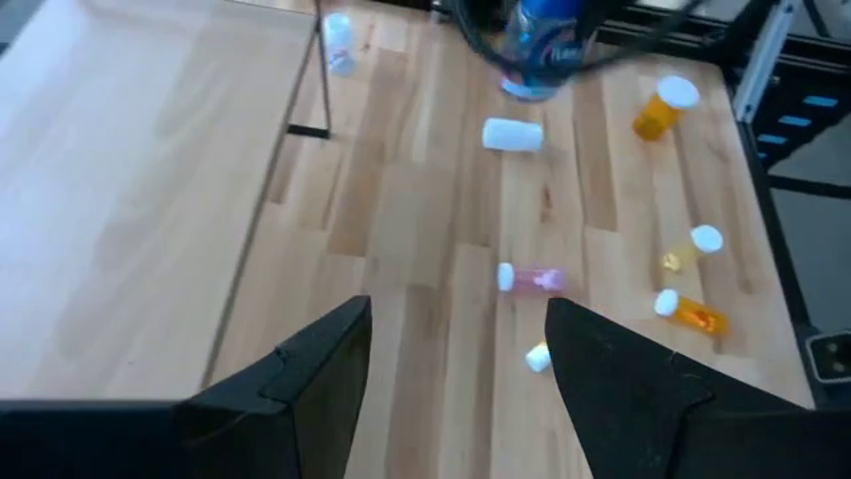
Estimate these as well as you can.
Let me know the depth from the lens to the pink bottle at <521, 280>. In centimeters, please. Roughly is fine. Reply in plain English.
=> Approximately 43 cm.
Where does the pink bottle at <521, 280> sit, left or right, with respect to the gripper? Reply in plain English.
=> Right, that's it.
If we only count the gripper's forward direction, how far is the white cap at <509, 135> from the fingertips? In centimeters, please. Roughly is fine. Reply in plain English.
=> Looks like 40 cm.
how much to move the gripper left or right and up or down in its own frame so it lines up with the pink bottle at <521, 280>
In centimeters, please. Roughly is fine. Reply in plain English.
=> It's 8 cm to the right and 12 cm down in the gripper's frame.
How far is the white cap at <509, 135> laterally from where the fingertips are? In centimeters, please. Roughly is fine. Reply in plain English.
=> Approximately 8 cm to the right.
